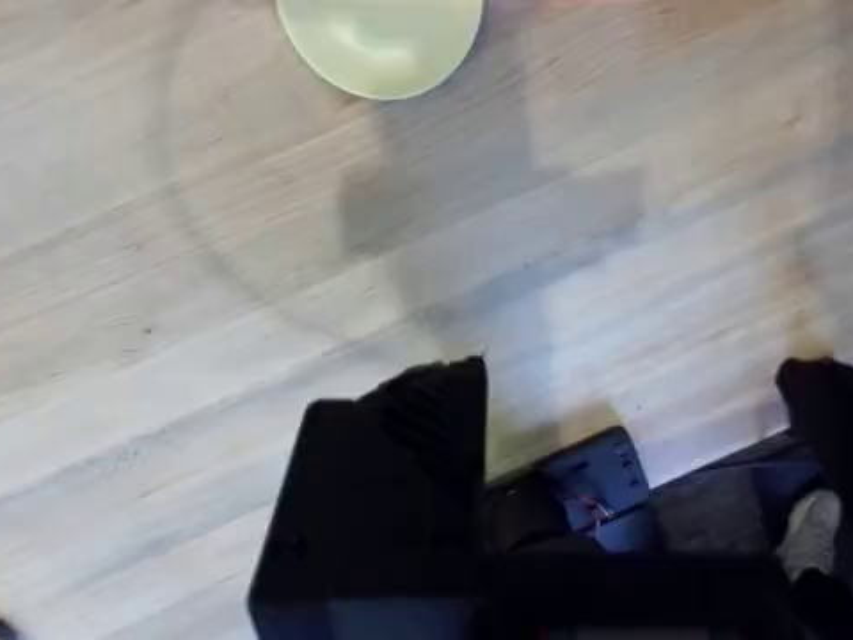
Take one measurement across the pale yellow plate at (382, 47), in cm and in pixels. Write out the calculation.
Actual span: about 9.7 cm
Opposite edges: (299, 49), (468, 49)
Apparent span = 468 - 299 = 169 px
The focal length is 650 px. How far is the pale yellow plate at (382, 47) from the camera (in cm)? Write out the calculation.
Depth = focal length * actual span / apparent span = 650 * 9.7 / 169 = 37.3 cm
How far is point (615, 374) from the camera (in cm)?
48.5
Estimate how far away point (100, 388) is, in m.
0.43
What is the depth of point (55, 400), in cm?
42.7
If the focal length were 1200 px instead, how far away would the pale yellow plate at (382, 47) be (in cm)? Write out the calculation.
Depth = focal length * actual span / apparent span = 1200 * 9.7 / 169 = 68.9 cm
